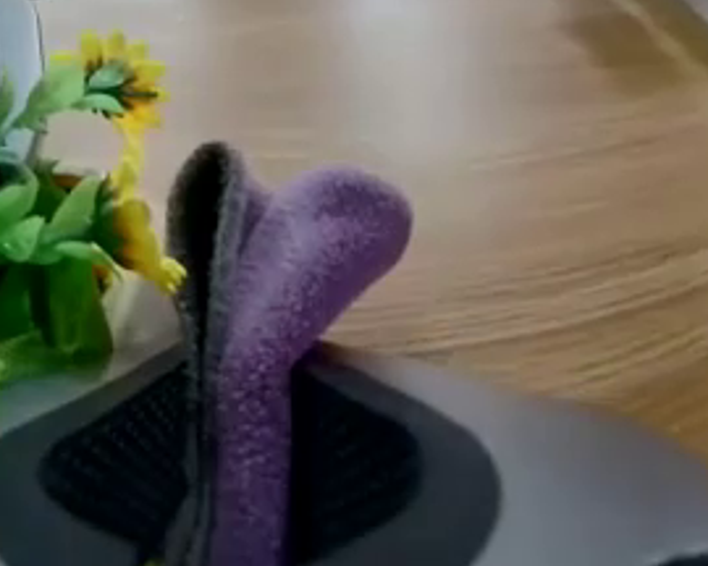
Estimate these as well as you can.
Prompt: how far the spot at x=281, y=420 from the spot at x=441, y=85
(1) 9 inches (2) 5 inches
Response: 1

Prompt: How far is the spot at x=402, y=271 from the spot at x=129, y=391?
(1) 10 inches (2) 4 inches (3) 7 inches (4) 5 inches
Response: 4

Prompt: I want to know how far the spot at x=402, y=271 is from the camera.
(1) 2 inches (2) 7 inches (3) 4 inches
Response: 2

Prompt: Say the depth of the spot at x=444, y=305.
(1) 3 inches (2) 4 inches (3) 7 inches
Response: 3

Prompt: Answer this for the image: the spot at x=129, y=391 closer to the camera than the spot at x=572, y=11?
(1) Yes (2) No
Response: 1

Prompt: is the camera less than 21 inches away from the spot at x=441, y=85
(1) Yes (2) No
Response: 1

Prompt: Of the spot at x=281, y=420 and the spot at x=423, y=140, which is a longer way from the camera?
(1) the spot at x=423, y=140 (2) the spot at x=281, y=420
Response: 1

